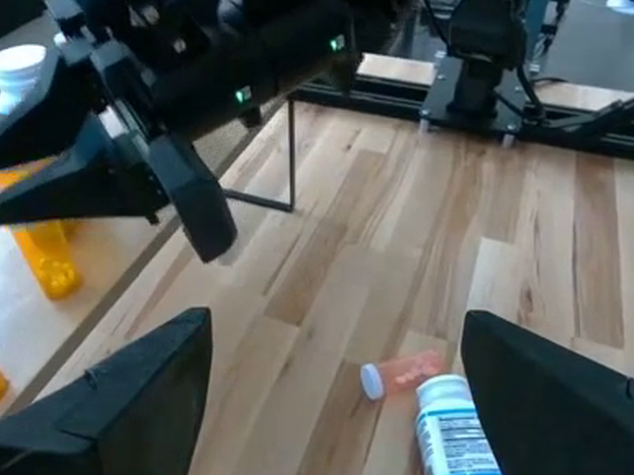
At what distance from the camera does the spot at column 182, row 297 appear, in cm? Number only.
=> 49.2
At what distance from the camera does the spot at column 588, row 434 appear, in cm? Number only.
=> 7.0
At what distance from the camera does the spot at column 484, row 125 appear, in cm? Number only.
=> 68.4
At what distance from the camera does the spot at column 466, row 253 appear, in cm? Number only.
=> 53.5
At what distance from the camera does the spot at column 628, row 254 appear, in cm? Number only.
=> 53.4
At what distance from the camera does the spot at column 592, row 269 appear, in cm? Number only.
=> 51.9
